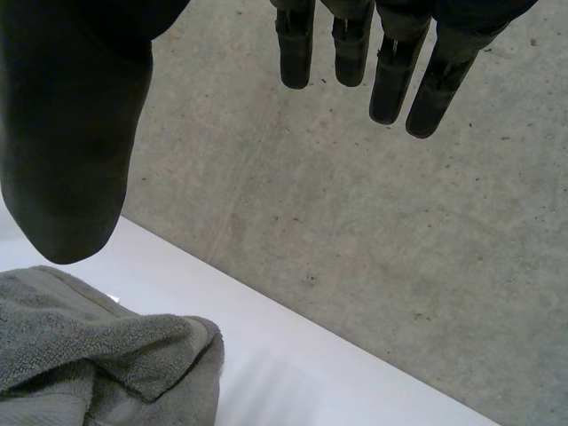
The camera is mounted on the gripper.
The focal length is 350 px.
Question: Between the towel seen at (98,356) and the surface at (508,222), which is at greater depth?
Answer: The surface at (508,222)

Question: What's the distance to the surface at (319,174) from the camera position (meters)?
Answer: About 0.660 m

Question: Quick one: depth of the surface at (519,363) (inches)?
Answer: About 23.3 in

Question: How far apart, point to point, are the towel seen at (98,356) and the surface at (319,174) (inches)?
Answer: About 18.4 in

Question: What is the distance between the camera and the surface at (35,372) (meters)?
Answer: About 0.266 m

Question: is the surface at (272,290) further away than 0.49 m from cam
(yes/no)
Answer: Yes

